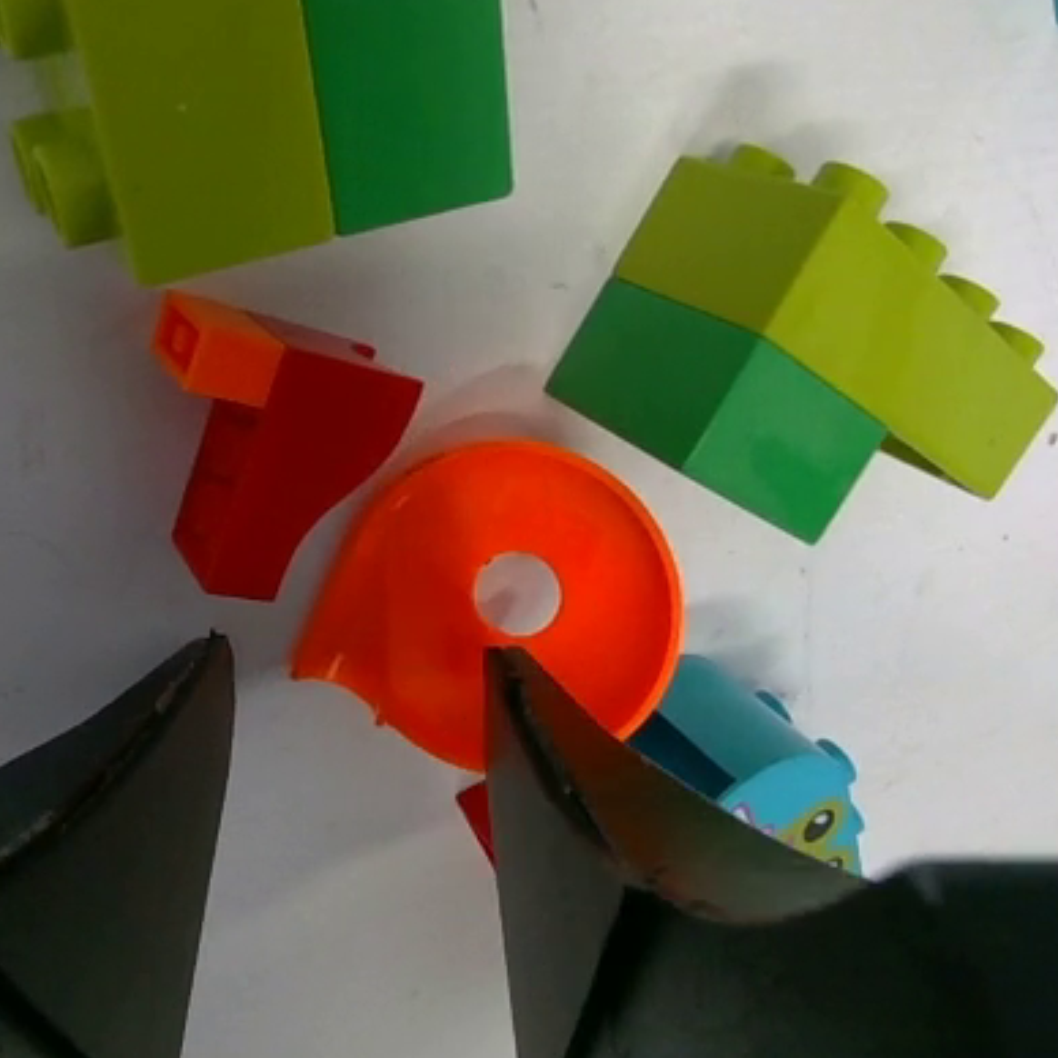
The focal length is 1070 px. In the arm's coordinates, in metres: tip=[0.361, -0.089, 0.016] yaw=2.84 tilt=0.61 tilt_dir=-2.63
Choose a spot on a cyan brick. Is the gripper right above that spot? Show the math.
Cyan brick: at (756, 762)
Going straight down, the gripper lands at: (341, 645)
Error right in the picture ≈ 0.064 m
Error up in the picture ≈ -0.027 m
Picture right, in the arm's axes = (cos(yaw), sin(yaw)) = (cos(2.84), sin(2.84)) = (-0.955, 0.297)
Picture up, in the arm's axes = (-sin(yaw), cos(yaw)) = (-0.297, -0.955)
Move = error right × picture right + error up × picture up = 0.064 × (-0.955, 0.297) + (-0.027) × (-0.297, -0.955) = (-0.053, 0.045) m
Goal = tip + move = (0.361, -0.089) + (-0.053, 0.045) = (0.308, -0.044) m
Length of the move = √((-0.053)² + 0.045²) = 0.070 m
Lined up (within 0.02 m)? 0.070 ≥ 0.02, so no
